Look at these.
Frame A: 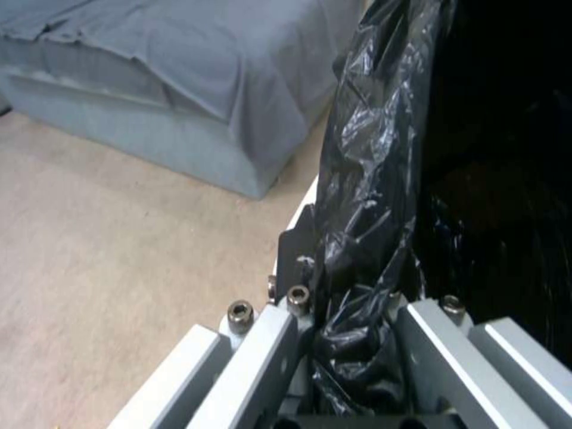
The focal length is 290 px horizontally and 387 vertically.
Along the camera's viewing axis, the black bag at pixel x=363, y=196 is 10.0 cm out.
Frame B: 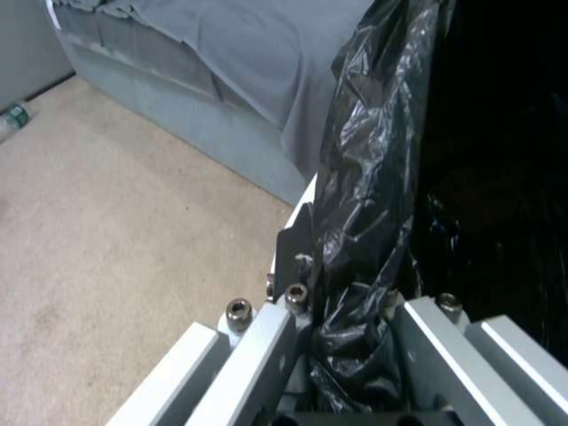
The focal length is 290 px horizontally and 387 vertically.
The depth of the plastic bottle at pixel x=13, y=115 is 111.4 cm.
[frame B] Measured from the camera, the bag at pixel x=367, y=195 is 9.3 cm away.
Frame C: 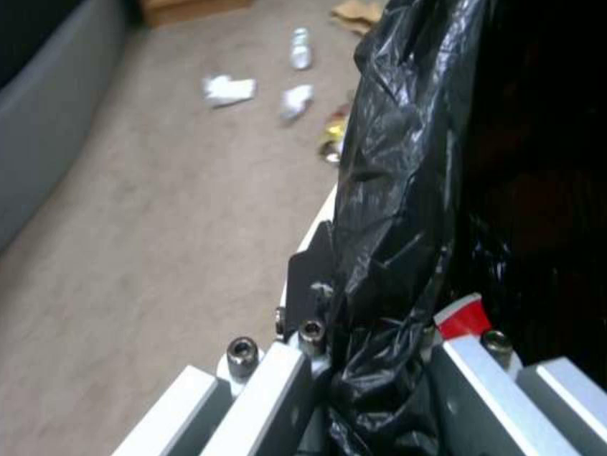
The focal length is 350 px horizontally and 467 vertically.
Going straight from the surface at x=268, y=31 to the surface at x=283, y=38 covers 7.8 cm.
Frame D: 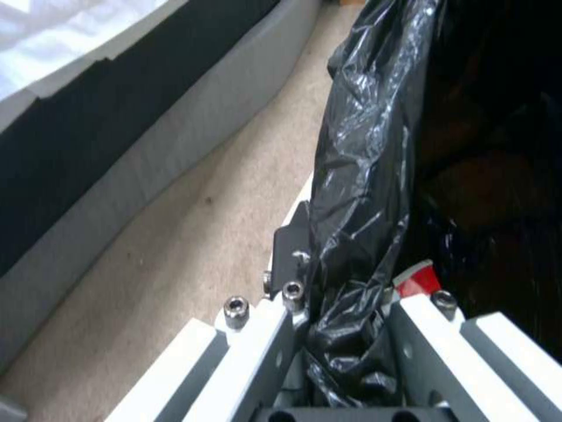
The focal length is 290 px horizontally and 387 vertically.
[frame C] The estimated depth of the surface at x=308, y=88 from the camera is 88.3 cm.
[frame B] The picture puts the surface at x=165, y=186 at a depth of 77.3 cm.
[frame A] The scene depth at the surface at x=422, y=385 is 8.9 cm.
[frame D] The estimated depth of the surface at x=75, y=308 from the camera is 56.3 cm.
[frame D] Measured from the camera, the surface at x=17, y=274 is 49.3 cm away.
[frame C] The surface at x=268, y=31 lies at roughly 115.4 cm from the camera.
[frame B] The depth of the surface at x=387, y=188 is 9.3 cm.
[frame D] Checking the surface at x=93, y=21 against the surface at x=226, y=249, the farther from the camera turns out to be the surface at x=226, y=249.
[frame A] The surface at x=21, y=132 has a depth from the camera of 116.7 cm.
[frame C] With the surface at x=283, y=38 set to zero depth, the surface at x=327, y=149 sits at -35.4 cm.
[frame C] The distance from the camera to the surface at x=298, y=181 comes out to 70.9 cm.
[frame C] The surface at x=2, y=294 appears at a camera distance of 63.6 cm.
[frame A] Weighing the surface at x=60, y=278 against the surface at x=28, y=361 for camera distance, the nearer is the surface at x=28, y=361.
